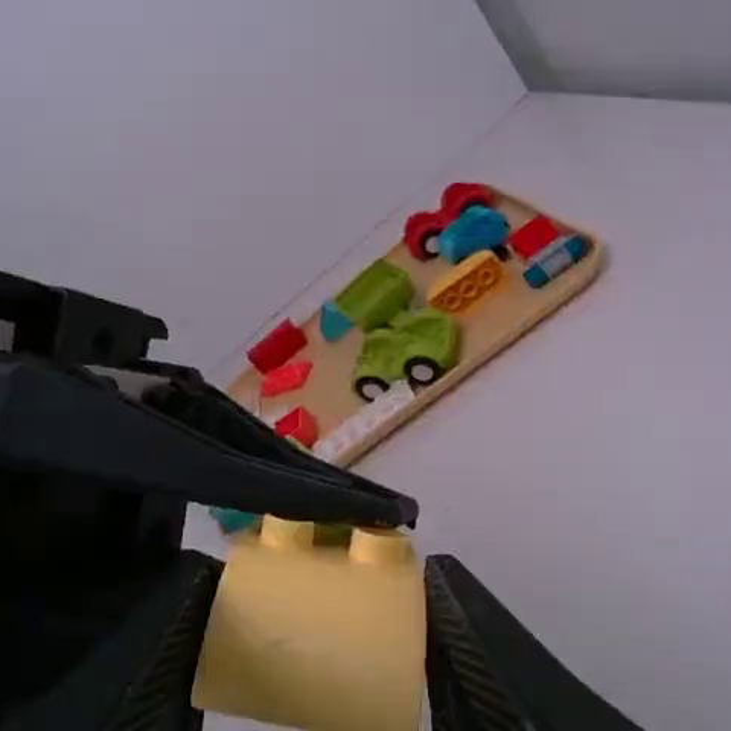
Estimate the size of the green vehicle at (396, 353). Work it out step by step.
Real size ≈ 8.6 cm
Edges: (358, 364), (458, 336)
Size in pixels = √((458 - 358)² + (364 - 336)²) = 104 px
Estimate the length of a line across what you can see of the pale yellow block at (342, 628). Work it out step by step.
Real size ≈ 3.1 cm
Edges: (213, 613), (424, 639)
Size in pixels = √((424 - 213)² + (639 - 613)²) = 213 px
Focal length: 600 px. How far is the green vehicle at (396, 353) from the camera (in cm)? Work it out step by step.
Depth = focal length × real size / size in pixels = 600 × 8.6 / 104 = 49.6 cm
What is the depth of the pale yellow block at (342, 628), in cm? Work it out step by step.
Depth = focal length × real size / size in pixels = 600 × 3.1 / 213 = 8.7 cm
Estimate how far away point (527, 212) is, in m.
0.534
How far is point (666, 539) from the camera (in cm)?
26.8
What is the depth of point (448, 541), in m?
0.352
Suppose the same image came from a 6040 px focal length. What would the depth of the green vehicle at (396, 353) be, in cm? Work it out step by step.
Depth = focal length × real size / size in pixels = 6040 × 8.6 / 104 = 499.5 cm
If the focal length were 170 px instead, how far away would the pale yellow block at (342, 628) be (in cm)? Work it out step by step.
Depth = focal length × real size / size in pixels = 170 × 3.1 / 213 = 2.5 cm
